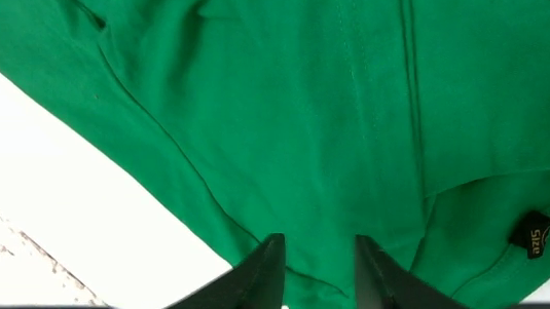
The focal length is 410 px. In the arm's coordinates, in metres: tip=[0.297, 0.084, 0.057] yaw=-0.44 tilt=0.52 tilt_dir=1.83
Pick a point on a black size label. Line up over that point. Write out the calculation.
Black size label: pixel (533, 235)
Going straight down, the gripper lands at: (355, 187)
Gap right in the image ≈ 0.077 m
Gap up in the image ≈ -0.009 m
Image right, in the arm's axes = (cos(yaw), sin(yaw)) = (cos(-0.44), sin(-0.44)) = (0.905, -0.426)
Image up, in the arm's axes = (-sin(yaw), cos(yaw)) = (0.426, 0.905)
Move = gap right × image right + gap up × image up = 0.077 × (0.905, -0.426) + (-0.009) × (0.426, 0.905) = (0.066, -0.041) m
Target = tip + move = (0.297, 0.084) + (0.066, -0.041) = (0.363, 0.043) m
Distance to move = √(0.066² + (-0.041)²) = 0.078 m
Lined up before the move (within 0.02 m)? 0.078 ≥ 0.02, so no
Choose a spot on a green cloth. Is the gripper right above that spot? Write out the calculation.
Green cloth: pixel (353, 76)
Going straight down, the gripper lands at: (355, 187)
Gap right in the image ≈ -0.003 m
Gap up in the image ≈ 0.051 m
Image right, in the arm's axes = (cos(yaw), sin(yaw)) = (cos(-0.44), sin(-0.44)) = (0.905, -0.426)
Image up, in the arm's axes = (-sin(yaw), cos(yaw)) = (0.426, 0.905)
Move = gap right × image right + gap up × image up = -0.003 × (0.905, -0.426) + 0.051 × (0.426, 0.905) = (0.019, 0.047) m
Target = tip + move = (0.297, 0.084) + (0.019, 0.047) = (0.316, 0.131) m
Distance to move = √(0.019² + 0.047²) = 0.051 m
Lined up (within 0.02 m)? 0.051 ≥ 0.02, so no
